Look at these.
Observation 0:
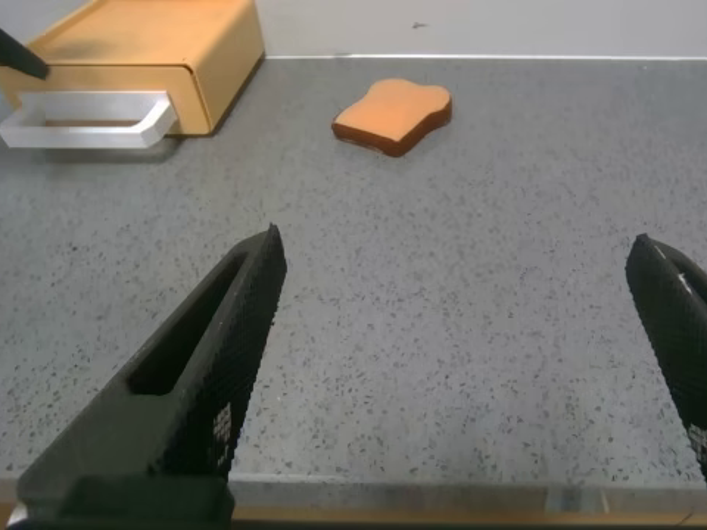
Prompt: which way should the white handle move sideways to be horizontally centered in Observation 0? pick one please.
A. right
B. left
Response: A.

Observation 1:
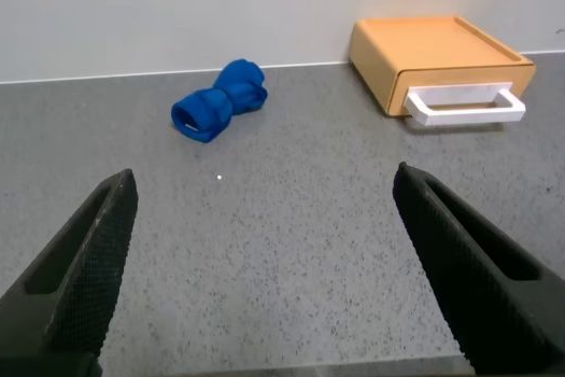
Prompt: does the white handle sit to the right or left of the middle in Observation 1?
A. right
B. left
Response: A.

